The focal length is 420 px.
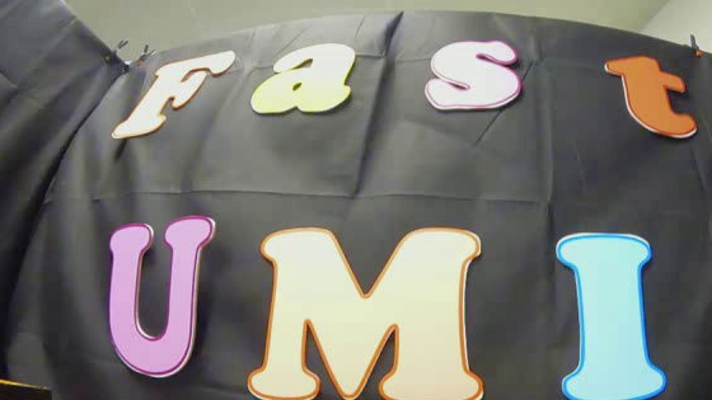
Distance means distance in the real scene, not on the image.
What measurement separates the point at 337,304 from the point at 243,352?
18.4 centimetres

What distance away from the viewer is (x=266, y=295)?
2.104 feet

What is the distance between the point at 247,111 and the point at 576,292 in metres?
0.783

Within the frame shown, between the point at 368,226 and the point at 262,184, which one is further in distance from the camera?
the point at 262,184

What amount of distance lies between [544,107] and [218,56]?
840 mm

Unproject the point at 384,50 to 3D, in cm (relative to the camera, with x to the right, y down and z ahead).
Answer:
(4.0, -41.0, 91.6)

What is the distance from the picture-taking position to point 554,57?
835mm

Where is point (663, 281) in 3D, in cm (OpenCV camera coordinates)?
(49.2, 12.6, 50.6)

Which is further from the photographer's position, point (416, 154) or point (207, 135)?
point (207, 135)

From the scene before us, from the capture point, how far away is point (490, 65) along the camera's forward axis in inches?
33.21

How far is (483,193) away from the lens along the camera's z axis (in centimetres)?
66.2

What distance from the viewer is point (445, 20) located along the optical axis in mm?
967

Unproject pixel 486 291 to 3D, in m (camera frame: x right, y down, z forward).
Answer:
(0.194, 0.154, 0.568)

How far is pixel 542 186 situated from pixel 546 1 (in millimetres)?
2101

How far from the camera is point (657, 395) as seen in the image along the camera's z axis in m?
0.408

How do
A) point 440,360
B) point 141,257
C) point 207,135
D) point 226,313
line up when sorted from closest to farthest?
point 440,360, point 226,313, point 141,257, point 207,135

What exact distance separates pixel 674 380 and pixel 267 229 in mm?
738

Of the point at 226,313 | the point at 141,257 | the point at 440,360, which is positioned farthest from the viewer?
the point at 141,257

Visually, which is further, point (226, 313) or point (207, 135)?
point (207, 135)

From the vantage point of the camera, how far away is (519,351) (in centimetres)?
50.7

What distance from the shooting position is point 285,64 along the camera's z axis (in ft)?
3.111

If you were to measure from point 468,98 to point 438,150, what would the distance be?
0.167 metres

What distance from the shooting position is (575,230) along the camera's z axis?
592 mm
